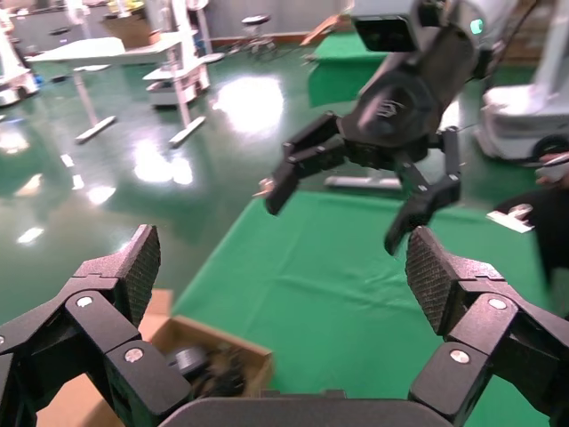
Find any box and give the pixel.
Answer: 254,352
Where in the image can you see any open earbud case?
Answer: No open earbud case in view, so I can't say.
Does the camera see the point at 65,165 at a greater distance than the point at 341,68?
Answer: Yes
